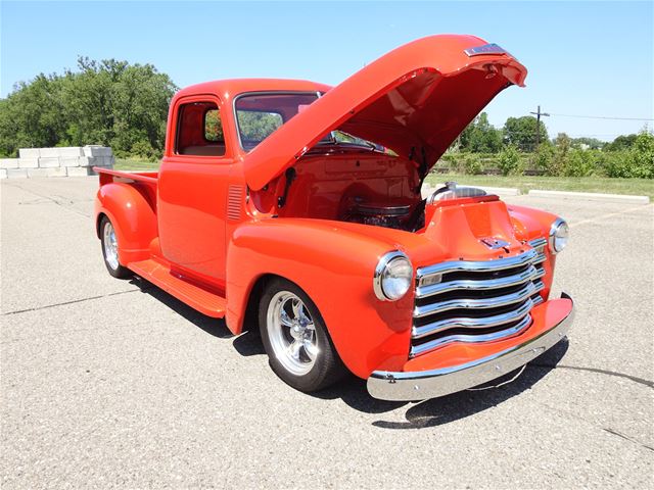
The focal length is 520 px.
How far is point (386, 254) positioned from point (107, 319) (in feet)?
9.77

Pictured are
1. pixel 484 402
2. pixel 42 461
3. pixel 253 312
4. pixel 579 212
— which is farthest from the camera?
pixel 579 212

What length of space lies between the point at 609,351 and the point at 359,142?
2462 millimetres

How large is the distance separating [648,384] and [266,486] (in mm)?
2438

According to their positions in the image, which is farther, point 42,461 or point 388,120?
point 388,120

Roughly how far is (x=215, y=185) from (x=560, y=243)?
2533 millimetres

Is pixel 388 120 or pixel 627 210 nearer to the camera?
pixel 388 120

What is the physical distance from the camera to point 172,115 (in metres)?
4.54

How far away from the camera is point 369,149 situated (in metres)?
4.34

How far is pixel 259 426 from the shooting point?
2.78 metres

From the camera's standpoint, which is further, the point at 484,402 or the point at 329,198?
the point at 329,198

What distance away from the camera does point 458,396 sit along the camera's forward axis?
10.1 ft

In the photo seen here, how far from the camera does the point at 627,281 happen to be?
18.0 feet

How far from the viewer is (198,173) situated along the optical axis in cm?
407

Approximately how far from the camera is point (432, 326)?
274 cm

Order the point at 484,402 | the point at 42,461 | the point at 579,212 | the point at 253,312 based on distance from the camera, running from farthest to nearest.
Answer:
1. the point at 579,212
2. the point at 253,312
3. the point at 484,402
4. the point at 42,461

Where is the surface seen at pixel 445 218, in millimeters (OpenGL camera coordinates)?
(684, 151, -3012)

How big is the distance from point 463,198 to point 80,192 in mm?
15319

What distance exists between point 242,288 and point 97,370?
3.82 feet

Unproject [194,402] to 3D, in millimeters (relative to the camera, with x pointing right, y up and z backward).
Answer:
(-776, -926, -3049)

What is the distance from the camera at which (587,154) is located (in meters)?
25.7

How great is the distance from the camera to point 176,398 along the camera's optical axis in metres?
3.10

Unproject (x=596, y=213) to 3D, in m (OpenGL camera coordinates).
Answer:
(5.38, 0.62, -10.38)
